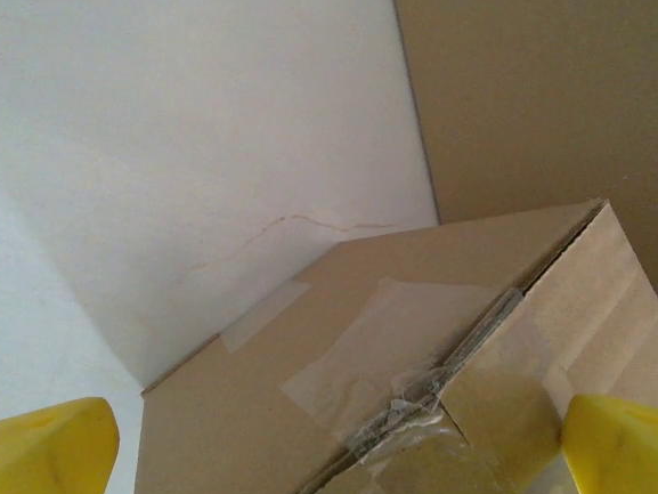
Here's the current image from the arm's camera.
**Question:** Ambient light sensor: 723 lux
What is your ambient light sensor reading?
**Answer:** 723 lux

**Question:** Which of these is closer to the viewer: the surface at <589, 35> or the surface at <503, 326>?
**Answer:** the surface at <503, 326>

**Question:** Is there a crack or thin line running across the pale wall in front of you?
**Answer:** Yes, a thin brownish line runs across the pale wall.

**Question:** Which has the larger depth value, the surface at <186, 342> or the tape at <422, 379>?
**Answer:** the surface at <186, 342>

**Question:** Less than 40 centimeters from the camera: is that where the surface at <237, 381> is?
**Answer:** yes

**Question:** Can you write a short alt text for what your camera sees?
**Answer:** A taped cardboard box sits against a cracked pale wall, seen between two yellow gripper fingers.

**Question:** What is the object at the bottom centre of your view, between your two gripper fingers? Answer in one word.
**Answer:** Box

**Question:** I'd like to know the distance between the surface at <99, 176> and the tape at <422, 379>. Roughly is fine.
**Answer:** 19 centimeters

